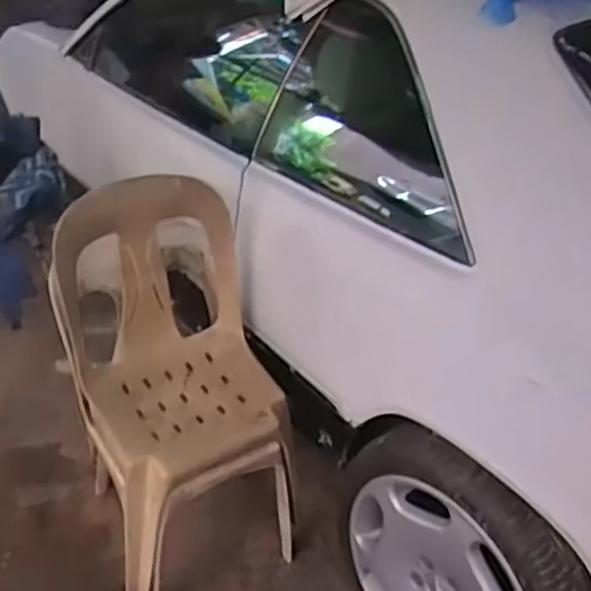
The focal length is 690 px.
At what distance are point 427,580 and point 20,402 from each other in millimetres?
1403

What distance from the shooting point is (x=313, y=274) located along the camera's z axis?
1477 mm

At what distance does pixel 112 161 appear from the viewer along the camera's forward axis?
7.062 feet

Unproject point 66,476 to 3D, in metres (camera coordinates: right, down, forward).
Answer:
(-0.641, 0.509, 1.948)

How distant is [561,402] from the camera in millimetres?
1108

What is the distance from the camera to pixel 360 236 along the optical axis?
4.419 ft

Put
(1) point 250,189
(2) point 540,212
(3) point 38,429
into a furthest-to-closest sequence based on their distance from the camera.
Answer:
1. (3) point 38,429
2. (1) point 250,189
3. (2) point 540,212

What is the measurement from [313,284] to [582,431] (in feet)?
2.036

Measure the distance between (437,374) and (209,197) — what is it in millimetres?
596

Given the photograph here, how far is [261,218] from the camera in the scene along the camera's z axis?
156.2 cm

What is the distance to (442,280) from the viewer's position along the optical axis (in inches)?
48.11

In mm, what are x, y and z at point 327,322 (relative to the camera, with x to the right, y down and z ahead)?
(68, 58, 1472)

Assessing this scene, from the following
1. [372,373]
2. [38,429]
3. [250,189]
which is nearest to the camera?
[372,373]

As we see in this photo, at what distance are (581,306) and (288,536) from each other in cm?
96.4

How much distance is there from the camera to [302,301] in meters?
1.517

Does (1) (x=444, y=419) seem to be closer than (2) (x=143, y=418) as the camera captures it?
Yes

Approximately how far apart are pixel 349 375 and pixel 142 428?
1.459ft

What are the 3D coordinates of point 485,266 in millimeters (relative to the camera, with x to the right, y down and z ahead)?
(322, -49, 1157)

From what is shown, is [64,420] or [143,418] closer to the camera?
[143,418]

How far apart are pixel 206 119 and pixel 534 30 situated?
63.61 inches

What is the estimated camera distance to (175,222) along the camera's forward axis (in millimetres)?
1617

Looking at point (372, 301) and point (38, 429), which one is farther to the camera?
point (38, 429)

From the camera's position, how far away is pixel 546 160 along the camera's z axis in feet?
3.705
